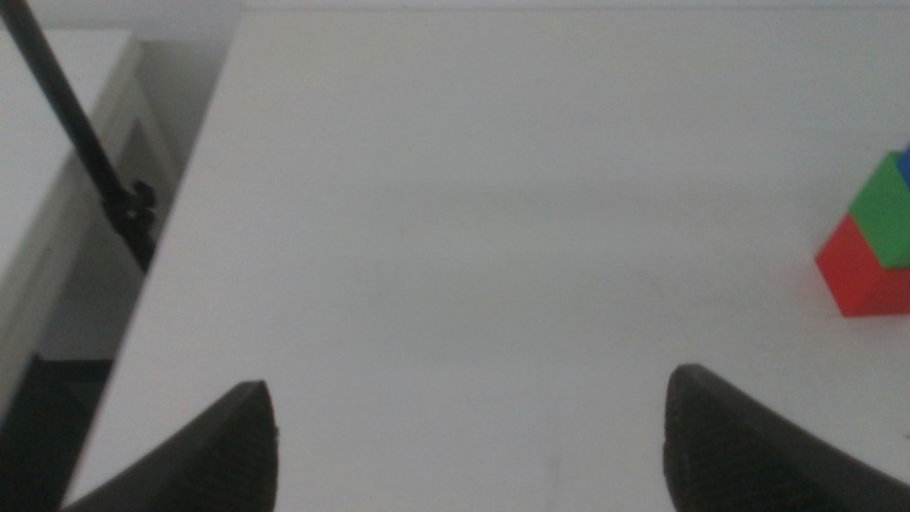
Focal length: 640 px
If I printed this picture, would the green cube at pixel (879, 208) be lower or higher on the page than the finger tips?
The green cube at pixel (879, 208) is higher in the picture.
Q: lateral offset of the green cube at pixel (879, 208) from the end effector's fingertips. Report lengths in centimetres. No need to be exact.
24 centimetres to the right or so.
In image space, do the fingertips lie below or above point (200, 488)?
In the picture, the fingertips are above point (200, 488).
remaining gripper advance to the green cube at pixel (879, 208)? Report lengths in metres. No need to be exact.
Still 0.26 metres.
